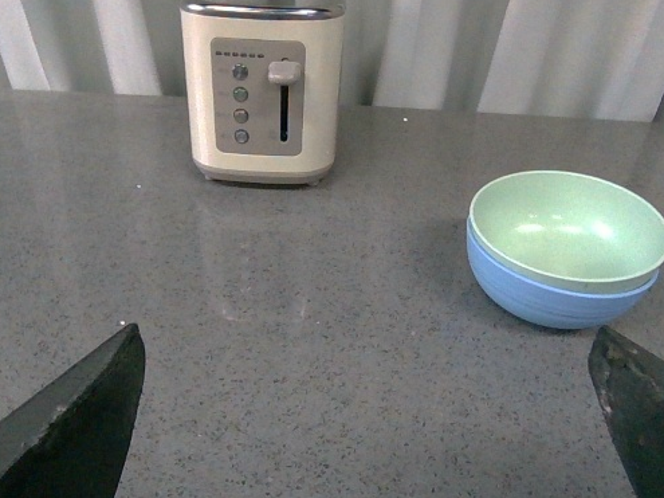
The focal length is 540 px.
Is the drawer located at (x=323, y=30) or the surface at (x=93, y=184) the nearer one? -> no drawer visible
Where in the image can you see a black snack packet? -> black snack packet not found
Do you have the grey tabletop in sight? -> yes
